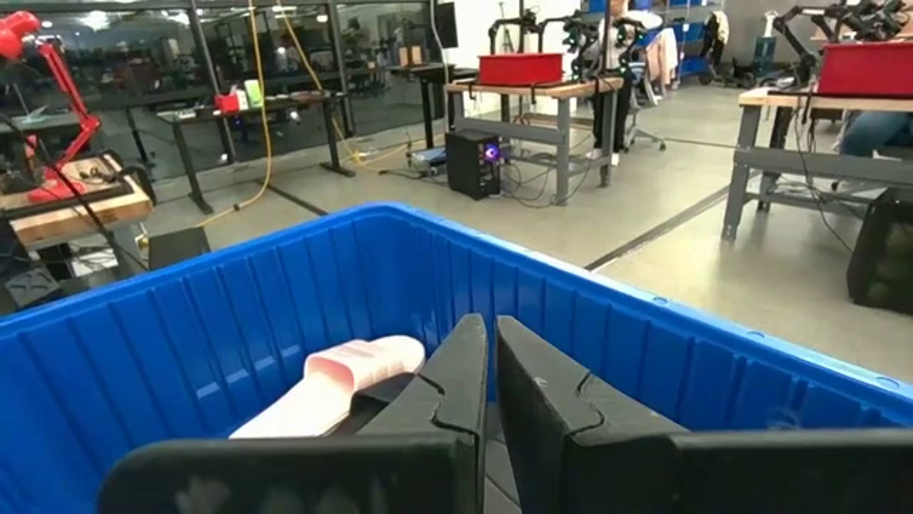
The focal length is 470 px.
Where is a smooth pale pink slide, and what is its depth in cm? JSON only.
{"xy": [350, 366], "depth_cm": 50.1}
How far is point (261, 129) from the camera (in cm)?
490.7
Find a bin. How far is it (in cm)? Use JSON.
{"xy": [153, 359], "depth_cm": 42.9}
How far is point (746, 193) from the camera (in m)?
2.858
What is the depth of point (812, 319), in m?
2.110
